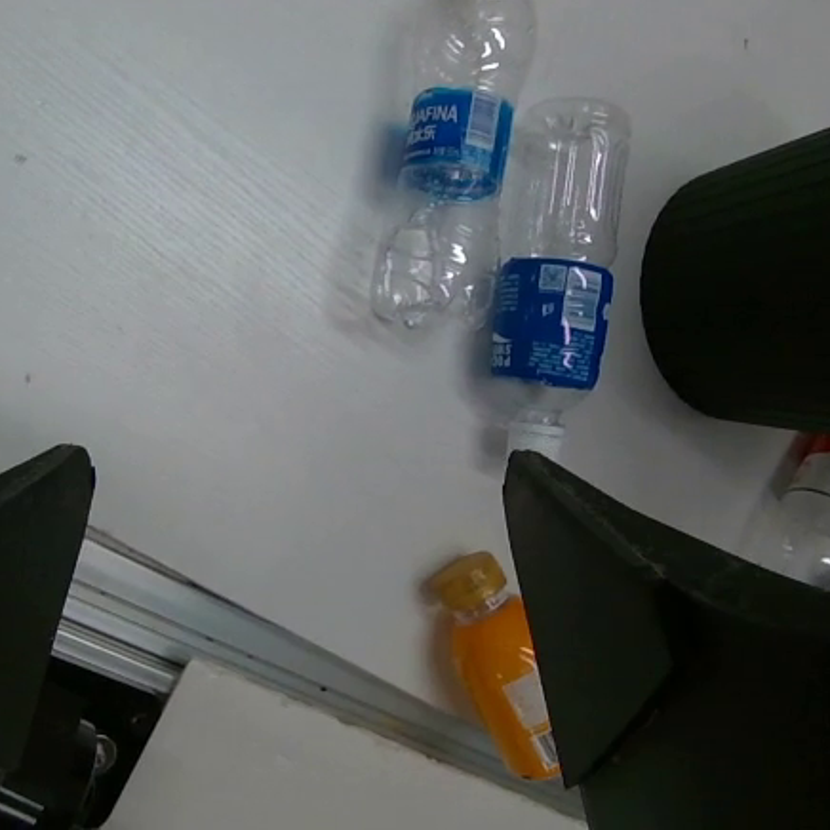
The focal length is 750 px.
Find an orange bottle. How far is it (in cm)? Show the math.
Location: (490, 629)
Edge pixels: (463, 556), (534, 778)
Size in pixels = sqrt((534 - 463)**2 + (778 - 556)**2) = 233 px
Physical size ~ 12.1 cm
Distance = focal length * physical size / size in pixels = 750 * 12.1 / 233 = 38.9 cm
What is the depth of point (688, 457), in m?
0.530
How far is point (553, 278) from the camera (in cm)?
41.0
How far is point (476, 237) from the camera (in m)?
0.438
